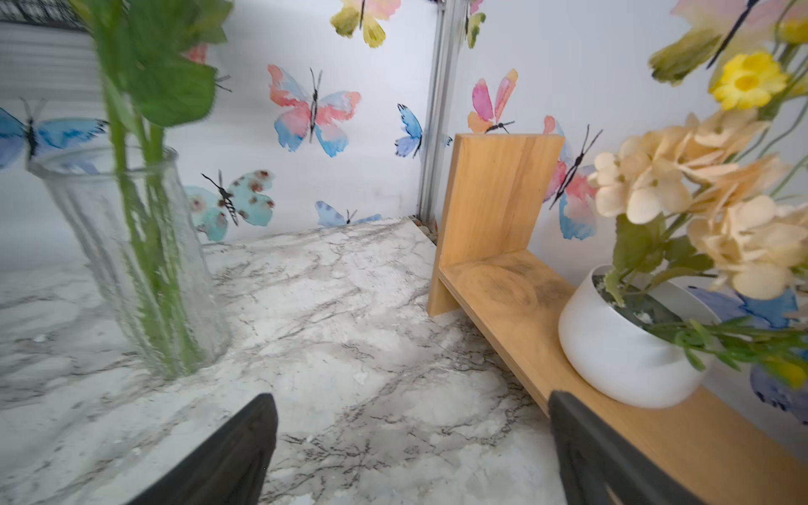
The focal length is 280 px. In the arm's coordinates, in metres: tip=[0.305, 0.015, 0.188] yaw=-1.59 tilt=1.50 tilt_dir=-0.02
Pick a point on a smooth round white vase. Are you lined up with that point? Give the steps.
Smooth round white vase: at (638, 369)
Where the gripper would land if lowered straight down: below the picture
Gap right in the picture ≈ 0.171 m
Gap up in the picture ≈ 0.081 m
Picture right, in the arm's axes = (cos(yaw), sin(yaw)) = (cos(-1.59), sin(-1.59)) = (-0.019, -1.000)
Picture up, in the arm's axes = (-sin(yaw), cos(yaw)) = (1.000, -0.019)
Move = gap right · picture right + gap up · picture up = 0.171 · (-0.019, -1.000) + 0.081 · (1.000, -0.019) = (0.078, -0.173) m
Target = tip + move = (0.305, 0.015) + (0.078, -0.173) = (0.383, -0.158) m
Length of the move = √(0.078² + (-0.173)²) = 0.190 m
Lined up (within 0.02 m)? 0.190 ≥ 0.02, so no
